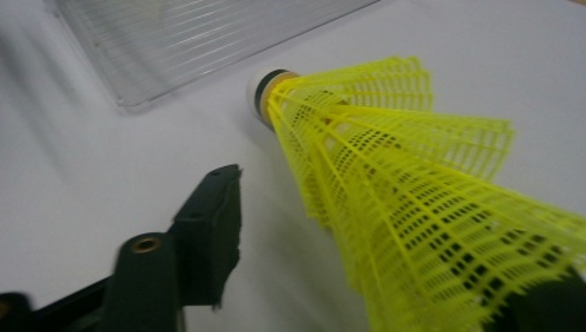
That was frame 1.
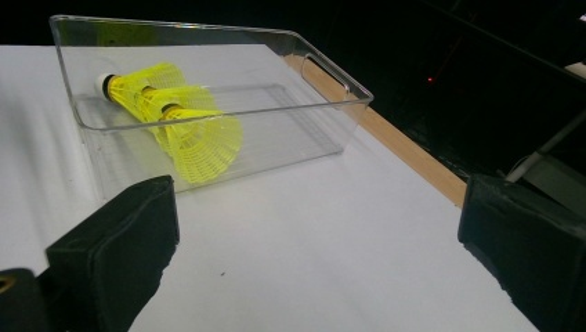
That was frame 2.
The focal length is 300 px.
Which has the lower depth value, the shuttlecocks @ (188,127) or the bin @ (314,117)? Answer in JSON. {"value": "shuttlecocks"}
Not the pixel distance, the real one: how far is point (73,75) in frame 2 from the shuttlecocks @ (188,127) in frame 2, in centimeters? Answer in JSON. {"value_cm": 17.2}
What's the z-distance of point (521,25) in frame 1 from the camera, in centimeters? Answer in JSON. {"value_cm": 22.3}
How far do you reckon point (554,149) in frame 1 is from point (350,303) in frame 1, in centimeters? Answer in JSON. {"value_cm": 13.3}
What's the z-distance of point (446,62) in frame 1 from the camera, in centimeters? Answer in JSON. {"value_cm": 19.3}
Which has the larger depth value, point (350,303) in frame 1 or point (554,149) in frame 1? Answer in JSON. {"value": "point (554,149) in frame 1"}
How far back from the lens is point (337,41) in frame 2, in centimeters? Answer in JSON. {"value_cm": 136.1}
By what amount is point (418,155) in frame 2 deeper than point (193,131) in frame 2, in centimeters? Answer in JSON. {"value_cm": 23.4}
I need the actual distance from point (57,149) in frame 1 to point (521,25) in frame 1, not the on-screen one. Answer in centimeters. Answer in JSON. {"value_cm": 31.1}
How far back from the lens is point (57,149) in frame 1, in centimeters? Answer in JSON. {"value_cm": 14.3}
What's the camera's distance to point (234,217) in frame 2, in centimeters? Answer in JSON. {"value_cm": 24.8}
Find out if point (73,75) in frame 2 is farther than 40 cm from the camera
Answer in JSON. {"value": false}
